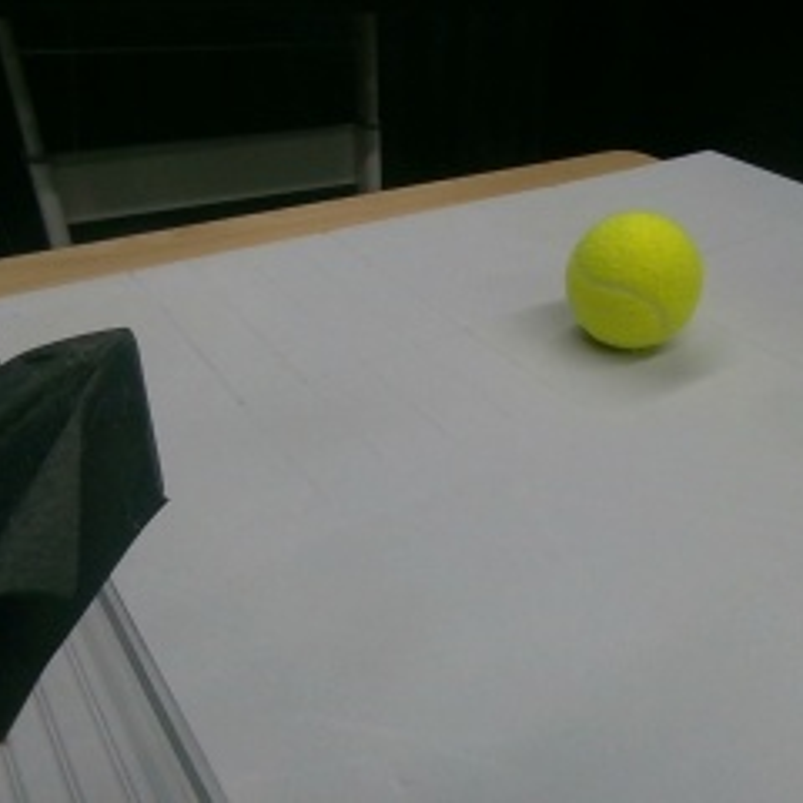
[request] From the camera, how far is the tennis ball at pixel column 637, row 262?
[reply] ~32.9 centimetres
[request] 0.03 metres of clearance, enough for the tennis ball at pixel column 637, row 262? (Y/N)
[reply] N
